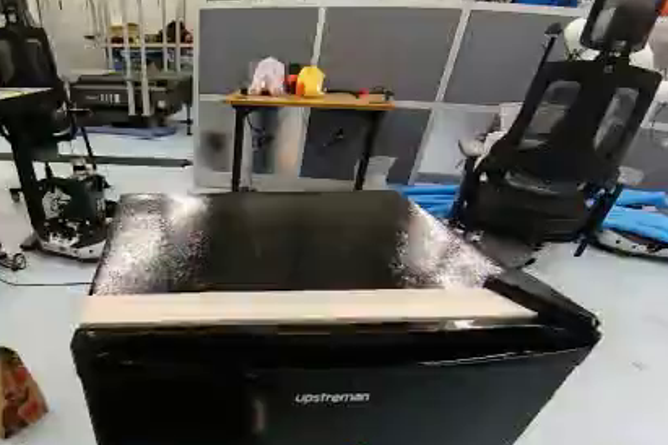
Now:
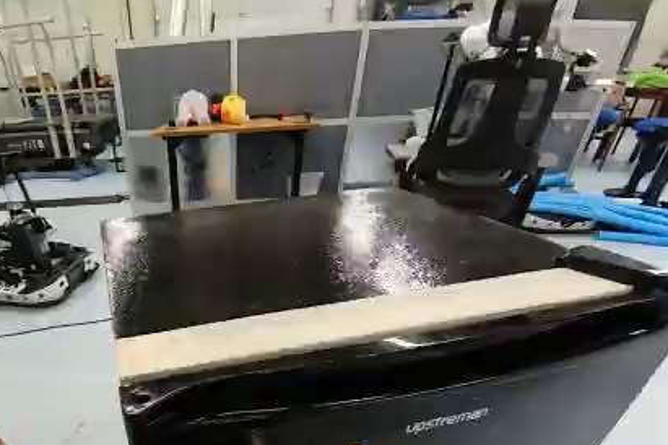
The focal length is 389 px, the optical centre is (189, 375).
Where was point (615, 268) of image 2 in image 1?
[530, 295]
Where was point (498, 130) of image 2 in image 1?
[575, 138]
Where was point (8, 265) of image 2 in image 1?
[65, 218]
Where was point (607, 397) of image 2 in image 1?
[507, 406]
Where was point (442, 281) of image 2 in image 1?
[374, 285]
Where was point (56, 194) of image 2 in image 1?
[124, 151]
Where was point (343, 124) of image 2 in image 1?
[426, 108]
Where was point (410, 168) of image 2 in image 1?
[478, 166]
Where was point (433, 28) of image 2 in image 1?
[543, 15]
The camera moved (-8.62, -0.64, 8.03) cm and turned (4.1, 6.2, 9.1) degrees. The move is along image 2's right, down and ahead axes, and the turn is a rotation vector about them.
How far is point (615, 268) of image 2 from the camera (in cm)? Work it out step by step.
Same point in image 1: (530, 295)
Lens distortion: too large to triangulate
Estimated depth ≈ 31.2 cm
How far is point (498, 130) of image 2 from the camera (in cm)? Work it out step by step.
Same point in image 1: (575, 138)
Lens distortion: too large to triangulate
Estimated depth ≈ 141.5 cm
